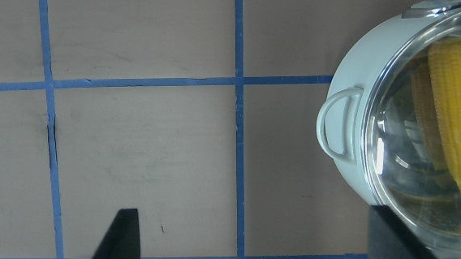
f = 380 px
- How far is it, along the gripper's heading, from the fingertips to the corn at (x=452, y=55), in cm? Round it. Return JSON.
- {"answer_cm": 22}
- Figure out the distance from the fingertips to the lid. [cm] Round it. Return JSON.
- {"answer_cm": 35}
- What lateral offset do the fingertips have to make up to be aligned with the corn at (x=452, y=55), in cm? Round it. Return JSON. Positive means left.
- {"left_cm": -22}
